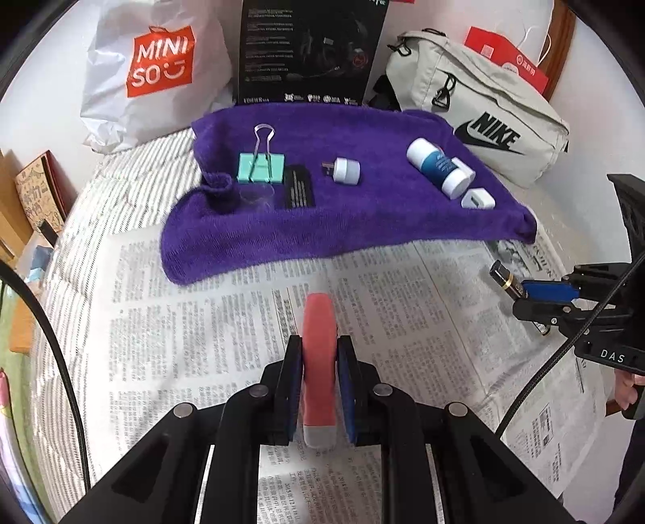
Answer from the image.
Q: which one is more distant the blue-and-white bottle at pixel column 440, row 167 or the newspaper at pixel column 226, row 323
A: The blue-and-white bottle
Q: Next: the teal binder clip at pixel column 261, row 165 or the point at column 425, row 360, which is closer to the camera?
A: The point at column 425, row 360
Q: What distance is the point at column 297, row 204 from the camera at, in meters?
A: 0.184 m
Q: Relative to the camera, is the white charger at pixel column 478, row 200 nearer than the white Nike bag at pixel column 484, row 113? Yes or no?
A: Yes
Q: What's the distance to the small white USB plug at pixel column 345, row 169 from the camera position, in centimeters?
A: 20.6 cm
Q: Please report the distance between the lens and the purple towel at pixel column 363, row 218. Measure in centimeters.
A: 16.3 cm
